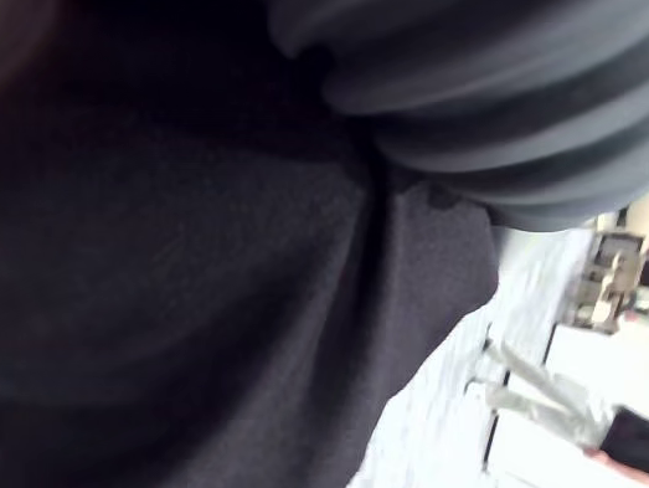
depth from camera for pixel (x=583, y=102)
A rough figure will do.
Answer: ~5 cm.
depth from camera for pixel (x=453, y=255)
A rough figure will do.
Answer: ~8 cm.
depth from camera for pixel (x=367, y=409)
A rough figure will do.
Answer: ~7 cm.
